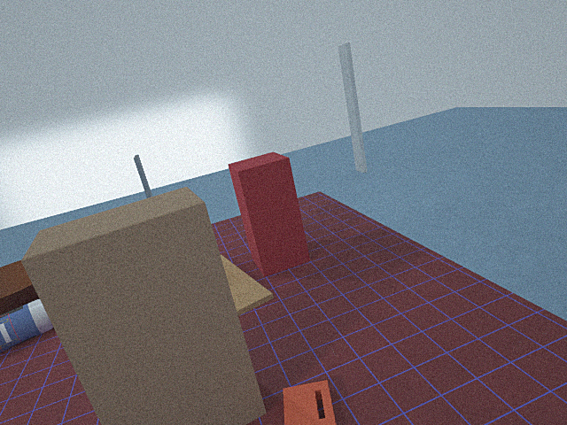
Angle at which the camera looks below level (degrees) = 19
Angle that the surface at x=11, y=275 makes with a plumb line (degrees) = 41
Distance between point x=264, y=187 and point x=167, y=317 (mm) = 337
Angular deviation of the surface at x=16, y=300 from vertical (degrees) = 41
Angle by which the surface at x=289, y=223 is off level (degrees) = 90
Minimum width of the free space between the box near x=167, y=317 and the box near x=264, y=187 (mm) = 221
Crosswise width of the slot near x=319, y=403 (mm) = 6
